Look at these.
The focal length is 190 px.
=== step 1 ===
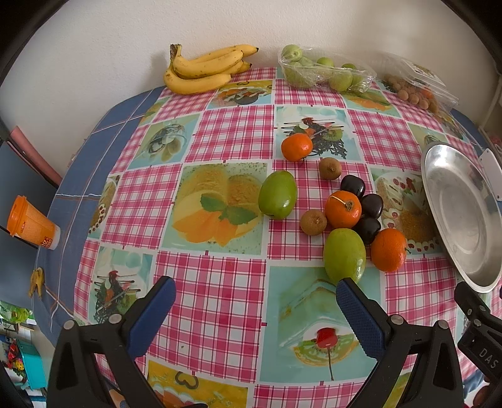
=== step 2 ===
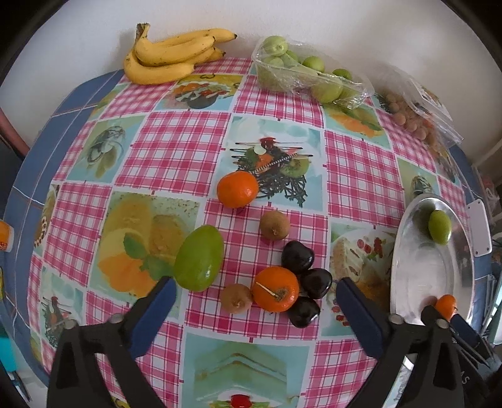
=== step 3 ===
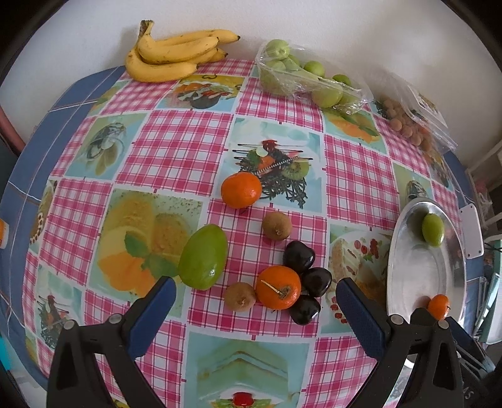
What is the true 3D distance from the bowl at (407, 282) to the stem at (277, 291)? 0.191 meters
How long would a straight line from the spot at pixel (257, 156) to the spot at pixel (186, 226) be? 0.110 meters
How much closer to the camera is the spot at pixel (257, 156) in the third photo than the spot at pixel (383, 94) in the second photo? 0.074 meters
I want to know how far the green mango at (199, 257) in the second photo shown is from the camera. 0.138 meters
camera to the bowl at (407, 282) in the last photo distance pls 0.182 meters
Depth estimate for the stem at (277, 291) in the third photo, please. 0.136 meters
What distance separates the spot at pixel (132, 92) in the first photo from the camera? 0.422 meters
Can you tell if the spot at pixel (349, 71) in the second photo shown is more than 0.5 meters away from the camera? No
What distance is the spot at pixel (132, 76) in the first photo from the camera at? 0.370 meters
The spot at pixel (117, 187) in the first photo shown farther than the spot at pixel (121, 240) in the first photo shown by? 0.044 meters
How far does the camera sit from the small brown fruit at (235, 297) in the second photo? 0.139 meters
